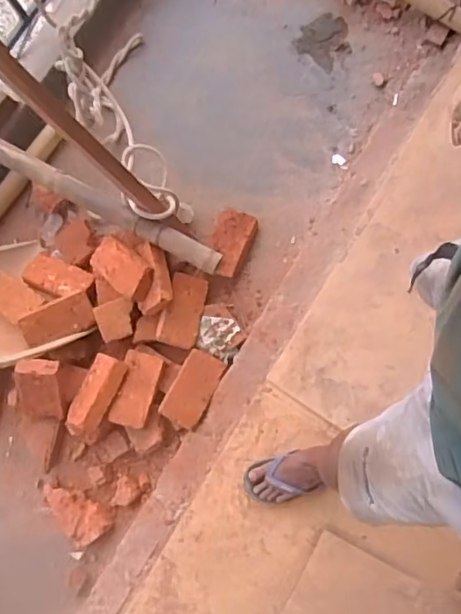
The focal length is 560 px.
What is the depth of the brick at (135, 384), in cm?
146.3
